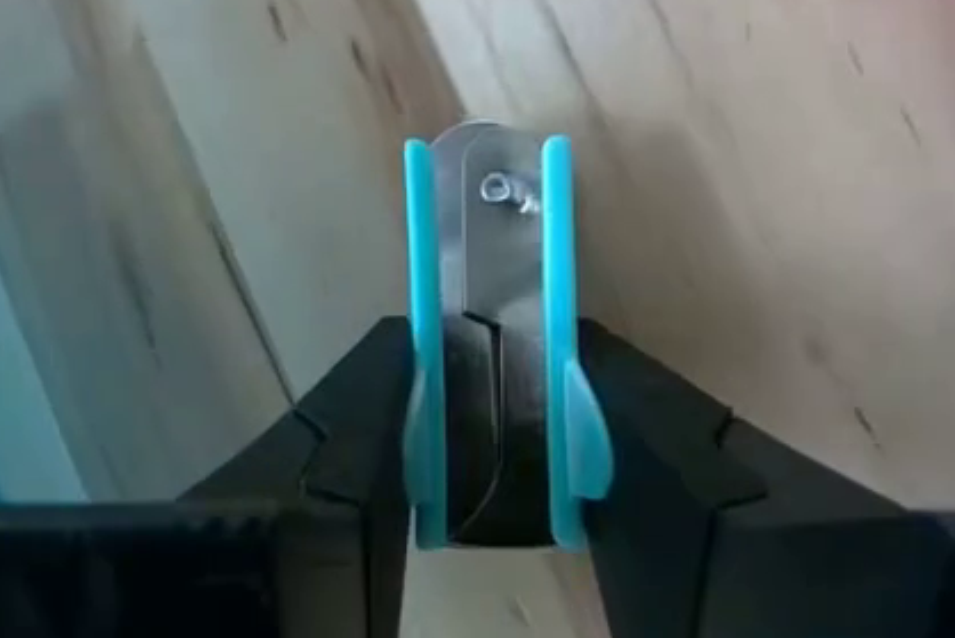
Q1. Looking at the teal-handled staple remover at (508, 449), how wide is it? I need it in cm. Reply in plain English.
A1. My estimate is 2.0 cm.

Q2. Figure out the length of the teal-handled staple remover at (508, 449). I need it in cm. Reply in plain English.
A2. I'd say 5.4 cm.

Q3. What's the z-distance of the teal-handled staple remover at (508, 449) from the camera? I need it in cm. Reply in plain English.
A3. I'd say 9.5 cm.

